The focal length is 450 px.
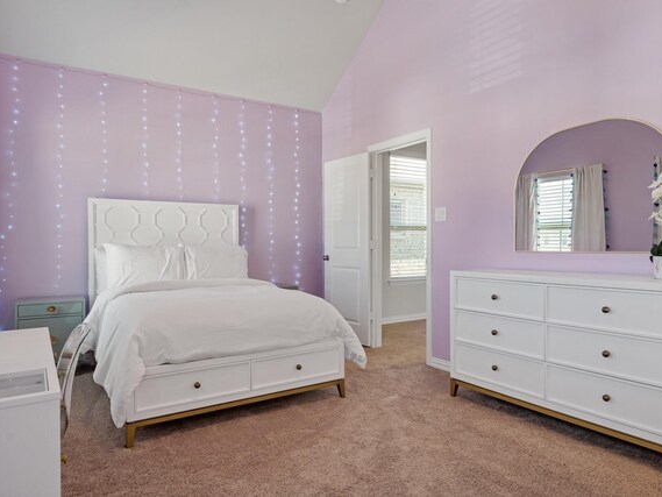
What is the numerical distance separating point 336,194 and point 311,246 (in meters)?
0.75

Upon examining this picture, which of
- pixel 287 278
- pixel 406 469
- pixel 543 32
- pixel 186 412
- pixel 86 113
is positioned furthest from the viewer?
pixel 287 278

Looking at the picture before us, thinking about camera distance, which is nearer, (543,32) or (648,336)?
(648,336)

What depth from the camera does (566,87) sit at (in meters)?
2.90

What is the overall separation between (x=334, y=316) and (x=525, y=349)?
1208mm

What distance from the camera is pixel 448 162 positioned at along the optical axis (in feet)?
12.3

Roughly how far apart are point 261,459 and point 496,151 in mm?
2610

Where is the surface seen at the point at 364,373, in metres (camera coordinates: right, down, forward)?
(0.27, 1.01, 3.68)

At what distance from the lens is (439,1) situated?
381 cm

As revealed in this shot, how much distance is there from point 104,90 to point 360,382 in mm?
3458

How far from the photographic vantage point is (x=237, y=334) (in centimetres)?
269

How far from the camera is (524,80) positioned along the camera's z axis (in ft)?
10.3

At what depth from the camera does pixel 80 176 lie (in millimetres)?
4075

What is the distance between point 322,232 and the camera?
17.7 feet

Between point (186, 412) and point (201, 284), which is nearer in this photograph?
point (186, 412)

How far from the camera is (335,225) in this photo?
4.97 meters

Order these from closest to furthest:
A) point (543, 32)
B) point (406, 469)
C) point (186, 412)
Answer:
1. point (406, 469)
2. point (186, 412)
3. point (543, 32)

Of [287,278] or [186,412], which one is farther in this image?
[287,278]

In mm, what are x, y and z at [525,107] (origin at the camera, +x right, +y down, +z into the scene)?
(1354, -981, 3155)

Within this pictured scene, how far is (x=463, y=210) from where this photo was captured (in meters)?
3.61

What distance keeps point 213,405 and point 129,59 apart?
3228 mm

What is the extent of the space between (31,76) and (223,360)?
10.2 ft

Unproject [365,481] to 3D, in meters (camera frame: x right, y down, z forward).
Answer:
(0.16, 1.04, 2.02)
